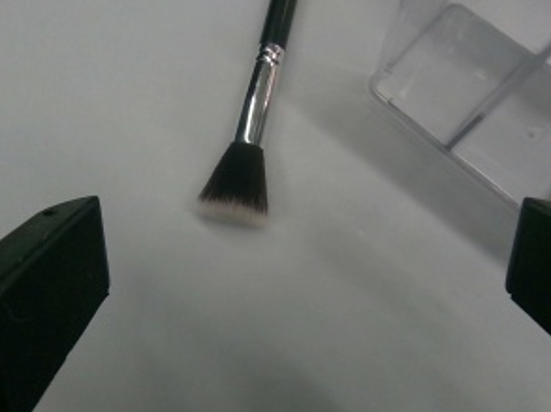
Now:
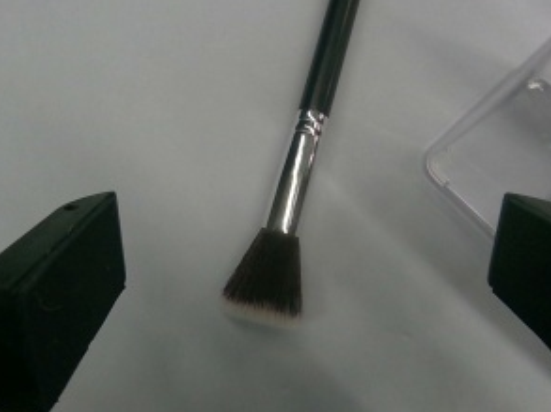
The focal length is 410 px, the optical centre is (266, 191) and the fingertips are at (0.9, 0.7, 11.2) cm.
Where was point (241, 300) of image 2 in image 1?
[212, 197]
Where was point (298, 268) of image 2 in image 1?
[262, 172]
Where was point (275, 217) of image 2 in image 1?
[242, 131]
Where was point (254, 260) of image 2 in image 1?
[224, 167]
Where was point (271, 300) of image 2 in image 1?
[239, 195]
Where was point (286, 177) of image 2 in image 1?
[249, 98]
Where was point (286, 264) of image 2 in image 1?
[252, 168]
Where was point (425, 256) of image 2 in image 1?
[375, 162]
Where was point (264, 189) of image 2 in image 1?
[232, 115]
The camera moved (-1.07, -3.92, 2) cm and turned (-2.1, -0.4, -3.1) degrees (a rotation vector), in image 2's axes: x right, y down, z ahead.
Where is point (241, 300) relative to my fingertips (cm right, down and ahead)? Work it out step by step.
Same point in image 1: (212, 197)
Lens distortion: small
Corrected for the turn = (212, 197) rotated by (2.1, 0.4, 3.1) degrees = (215, 179)
Shift in y = 179 - 300 = -121 px
Pixels from centre = 179 - 191 = -12 px
Depth = (focal length · move down - pixels from centre · move ahead) / shift = (410 · (-3.92) - (-12) · 2) / (-121) = (-1607.2 - (-24)) / (-121) = -1583.2 / (-121) = 13.1 cm
Right of the camera = (x - centre x) · depth / focal length = (241 - 266) · 13.1 / 410 = -0.8 cm
Down from the camera = (y - centre y) · depth / focal length = (300 - 191) · 13.1 / 410 = 3.5 cm
From the fingertips = (right, down, depth) - fingertips = (-0.8, 3.5, 13.1) - (0.9, 0.7, 11.2) = (-1.7, 2.8, 1.9) cm
Between the fingers? no
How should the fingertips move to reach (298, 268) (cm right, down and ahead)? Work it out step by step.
Same point in image 1: (262, 172)
Lens distortion: small
Corrected for the turn = (262, 172) rotated by (2.1, 0.4, 3.1) degrees = (266, 157)
Shift in y = 157 - 268 = -111 px
Pixels from centre = 157 - 191 = -34 px
Depth = (focal length · move down - pixels from centre · move ahead) / shift = (410 · (-3.92) - (-34) · 2) / (-111) = (-1607.2 - (-68)) / (-111) = -1539.2 / (-111) = 13.9 cm
Right of the camera = (x - centre x) · depth / focal length = (298 - 266) · 13.9 / 410 = 1.1 cm
Down from the camera = (y - centre y) · depth / focal length = (268 - 191) · 13.9 / 410 = 2.6 cm
From the fingertips = (right, down, depth) - fingertips = (1.1, 2.6, 13.9) - (0.9, 0.7, 11.2) = (0.2, 1.9, 2.7) cm
Between the fingers? no
